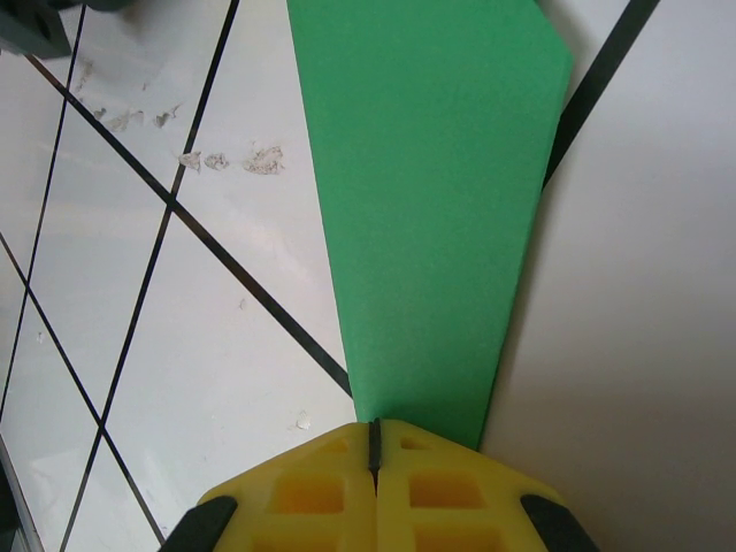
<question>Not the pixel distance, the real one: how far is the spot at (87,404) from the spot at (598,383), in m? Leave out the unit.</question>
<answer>0.197</answer>
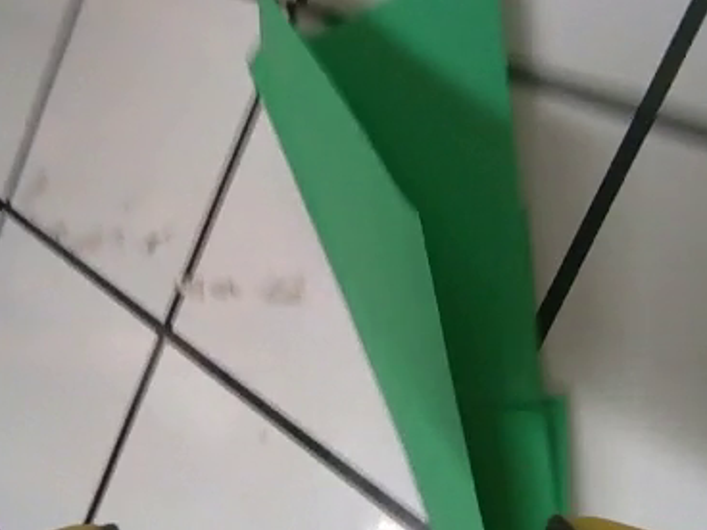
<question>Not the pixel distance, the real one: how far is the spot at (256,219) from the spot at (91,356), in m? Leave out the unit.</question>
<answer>0.078</answer>
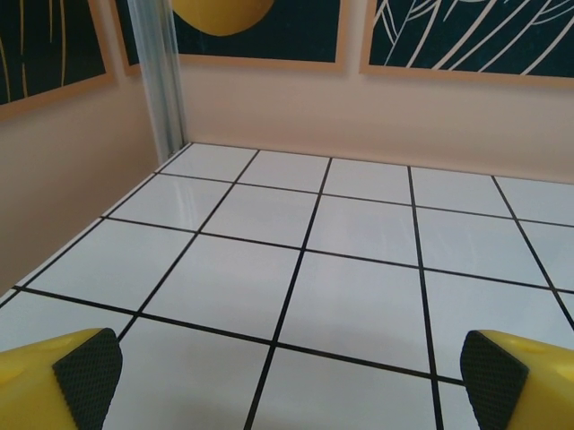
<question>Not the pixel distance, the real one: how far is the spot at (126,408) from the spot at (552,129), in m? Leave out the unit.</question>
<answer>0.516</answer>
